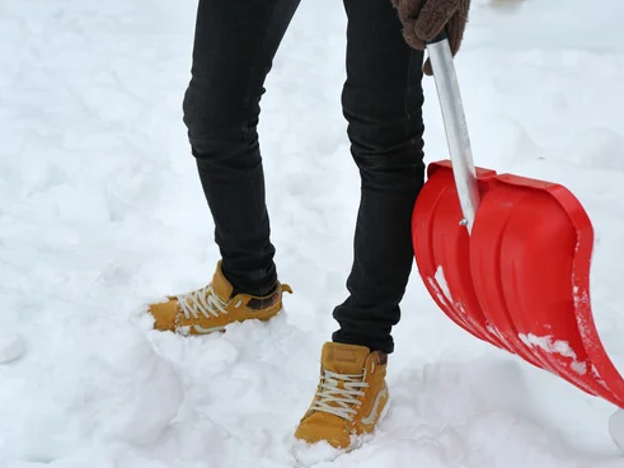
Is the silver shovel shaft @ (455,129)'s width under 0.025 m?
no
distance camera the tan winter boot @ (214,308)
2.64 m
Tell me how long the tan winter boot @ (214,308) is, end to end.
0.33 m
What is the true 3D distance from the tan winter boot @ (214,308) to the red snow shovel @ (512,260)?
0.92 m
